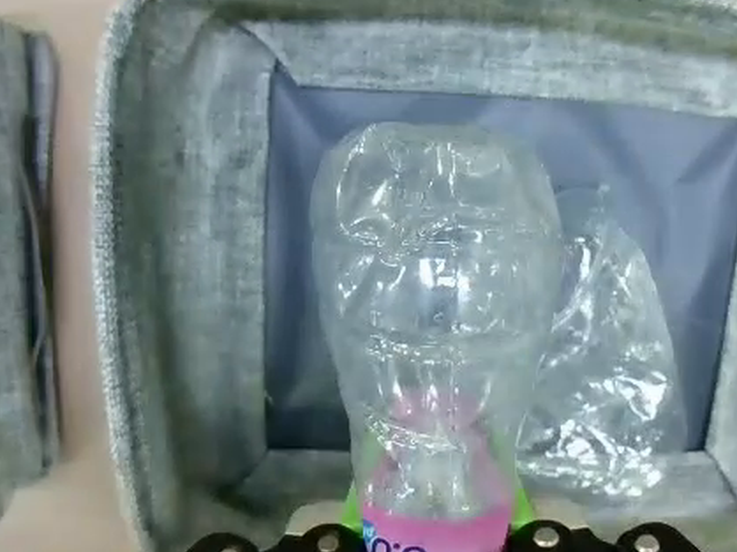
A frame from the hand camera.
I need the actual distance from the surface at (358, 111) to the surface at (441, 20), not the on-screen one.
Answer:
My estimate is 1.9 inches.
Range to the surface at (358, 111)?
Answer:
Depth: 9.9 inches.
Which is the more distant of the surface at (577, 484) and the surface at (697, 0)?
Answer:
The surface at (577, 484) is the more distant one.
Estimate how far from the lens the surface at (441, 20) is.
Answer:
The camera is 9.1 inches from the surface at (441, 20).
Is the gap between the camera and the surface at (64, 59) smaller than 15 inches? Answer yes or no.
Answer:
Yes
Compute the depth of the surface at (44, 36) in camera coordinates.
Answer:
I'd estimate 10.1 inches.
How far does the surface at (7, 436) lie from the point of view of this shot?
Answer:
Somewhere near 9.1 inches.
